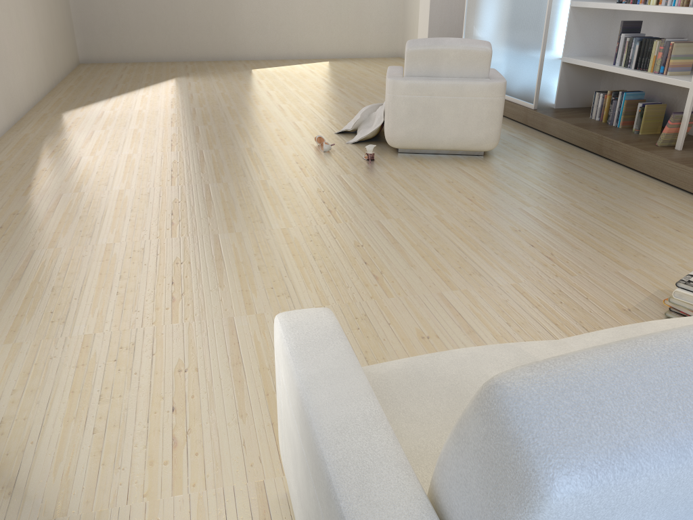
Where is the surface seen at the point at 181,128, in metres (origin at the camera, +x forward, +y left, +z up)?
(5.44, 1.49, 1.19)

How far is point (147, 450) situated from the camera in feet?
5.67

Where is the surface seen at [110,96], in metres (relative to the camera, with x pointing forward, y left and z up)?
(6.90, 2.71, 1.88)

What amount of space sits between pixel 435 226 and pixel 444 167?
3.92ft

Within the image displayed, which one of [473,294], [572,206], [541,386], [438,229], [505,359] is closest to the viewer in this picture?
[541,386]

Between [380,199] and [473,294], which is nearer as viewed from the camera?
[473,294]

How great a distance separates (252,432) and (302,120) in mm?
4423

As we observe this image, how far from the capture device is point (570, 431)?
61 cm

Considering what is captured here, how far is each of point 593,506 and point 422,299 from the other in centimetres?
197

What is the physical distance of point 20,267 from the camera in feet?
9.22

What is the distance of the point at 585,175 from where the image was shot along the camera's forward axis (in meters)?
4.27

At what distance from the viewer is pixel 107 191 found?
151 inches

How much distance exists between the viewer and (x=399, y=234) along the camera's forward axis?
322cm

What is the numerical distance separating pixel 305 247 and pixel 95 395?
53.3 inches

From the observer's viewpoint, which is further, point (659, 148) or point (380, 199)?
point (659, 148)

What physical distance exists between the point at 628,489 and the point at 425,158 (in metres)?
4.17

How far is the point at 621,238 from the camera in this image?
10.5 feet

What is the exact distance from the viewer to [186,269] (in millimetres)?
2806

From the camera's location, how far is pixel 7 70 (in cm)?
550

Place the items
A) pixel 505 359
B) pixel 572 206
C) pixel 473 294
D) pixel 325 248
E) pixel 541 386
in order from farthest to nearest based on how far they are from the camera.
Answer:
pixel 572 206, pixel 325 248, pixel 473 294, pixel 505 359, pixel 541 386

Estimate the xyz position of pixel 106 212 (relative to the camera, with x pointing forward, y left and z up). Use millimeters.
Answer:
(3484, 1393, 277)

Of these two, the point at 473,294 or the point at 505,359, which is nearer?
the point at 505,359

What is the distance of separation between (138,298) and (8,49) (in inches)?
171
